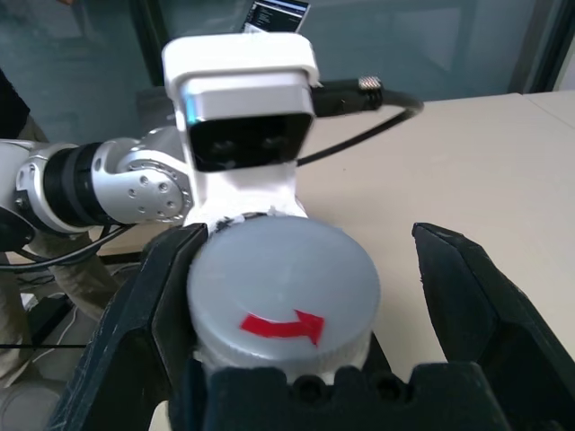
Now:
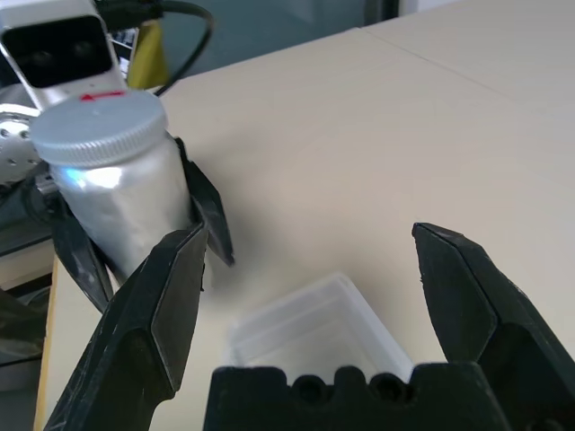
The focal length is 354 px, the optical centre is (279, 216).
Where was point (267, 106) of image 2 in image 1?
[397, 162]
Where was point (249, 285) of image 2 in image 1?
hidden
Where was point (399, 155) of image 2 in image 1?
[559, 273]
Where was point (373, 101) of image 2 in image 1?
[528, 187]
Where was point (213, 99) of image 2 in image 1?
[339, 139]
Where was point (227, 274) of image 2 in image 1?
hidden
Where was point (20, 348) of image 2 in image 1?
[96, 314]
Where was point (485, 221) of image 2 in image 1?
out of view
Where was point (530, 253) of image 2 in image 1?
out of view
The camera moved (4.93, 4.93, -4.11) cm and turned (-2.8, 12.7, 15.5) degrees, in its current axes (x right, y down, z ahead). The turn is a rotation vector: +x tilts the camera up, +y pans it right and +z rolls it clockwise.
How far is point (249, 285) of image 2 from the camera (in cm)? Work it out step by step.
In image 1: hidden, so can't triangulate
Depth: about 33.1 cm
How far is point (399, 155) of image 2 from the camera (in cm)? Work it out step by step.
In image 1: (559, 273)
Lens distortion: too large to triangulate
Depth: about 43.9 cm
